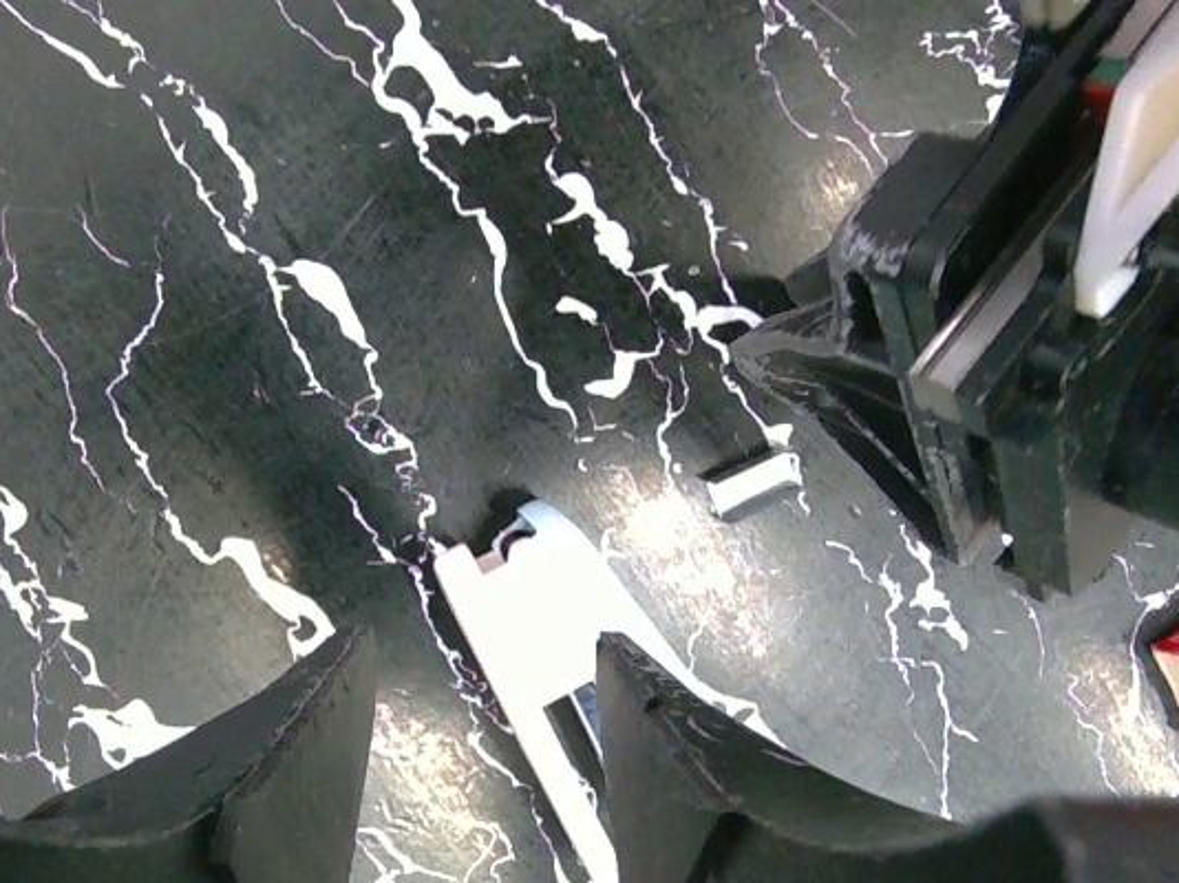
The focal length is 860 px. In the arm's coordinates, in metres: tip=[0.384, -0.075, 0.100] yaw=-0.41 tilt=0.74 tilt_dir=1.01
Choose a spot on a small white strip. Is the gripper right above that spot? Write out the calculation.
Small white strip: at (751, 482)
Going straight down, the gripper lands at: (450, 583)
Gap right in the picture ≈ 0.087 m
Gap up in the picture ≈ 0.024 m
Picture right, in the arm's axes = (cos(yaw), sin(yaw)) = (cos(-0.41), sin(-0.41)) = (0.917, -0.399)
Picture up, in the arm's axes = (-sin(yaw), cos(yaw)) = (0.399, 0.917)
Move = gap right × picture right + gap up × picture up = 0.087 × (0.917, -0.399) + 0.024 × (0.399, 0.917) = (0.089, -0.013) m
Target = tip + move = (0.384, -0.075) + (0.089, -0.013) = (0.473, -0.088) m
Distance to move = √(0.089² + (-0.013)²) = 0.090 m
Lined up (within 0.02 m)? 0.090 ≥ 0.02, so no
